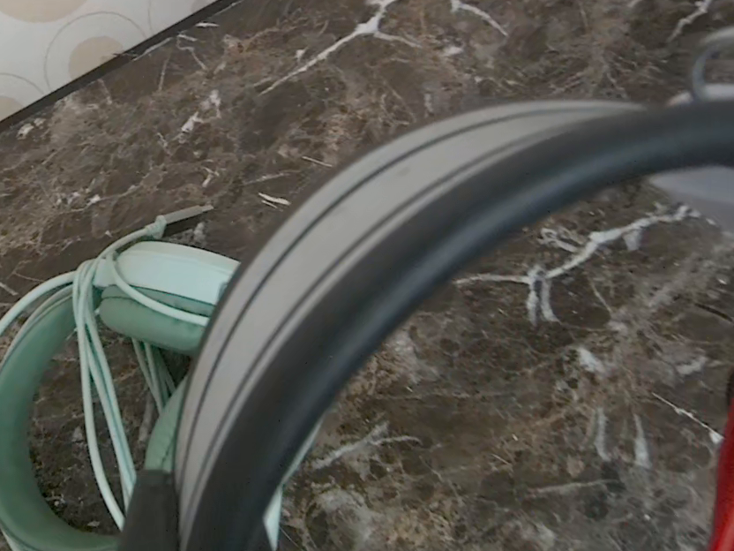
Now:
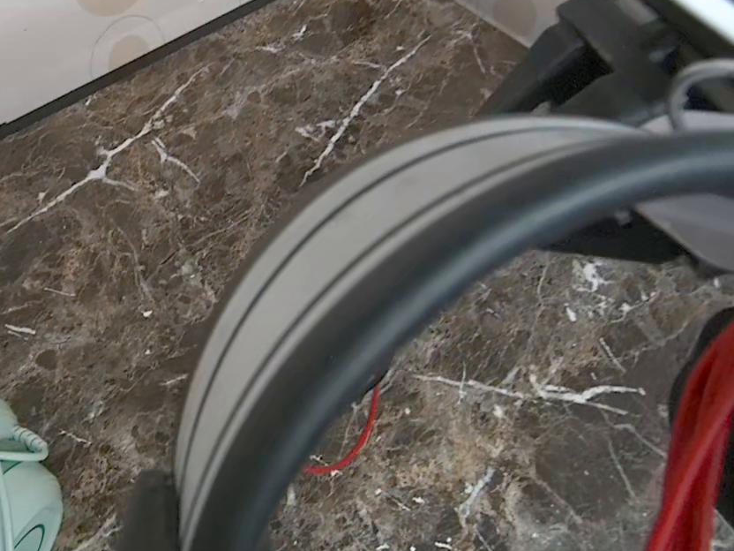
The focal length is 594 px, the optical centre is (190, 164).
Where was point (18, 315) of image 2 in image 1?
[273, 184]
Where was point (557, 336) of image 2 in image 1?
out of view
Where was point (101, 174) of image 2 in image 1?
[372, 28]
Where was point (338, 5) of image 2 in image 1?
out of view
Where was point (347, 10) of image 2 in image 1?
out of view
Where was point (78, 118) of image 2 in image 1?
out of view
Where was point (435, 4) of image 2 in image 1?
out of view
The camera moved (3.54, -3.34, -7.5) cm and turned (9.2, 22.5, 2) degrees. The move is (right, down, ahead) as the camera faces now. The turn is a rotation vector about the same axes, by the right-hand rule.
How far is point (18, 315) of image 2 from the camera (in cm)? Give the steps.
Match in image 1: (273, 184)
Lens distortion: small, but non-square pixels can throw off triangulation
Depth: about 49.1 cm
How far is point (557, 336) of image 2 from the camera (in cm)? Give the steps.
Match in image 1: out of view, so can't triangulate
Depth: about 48.1 cm
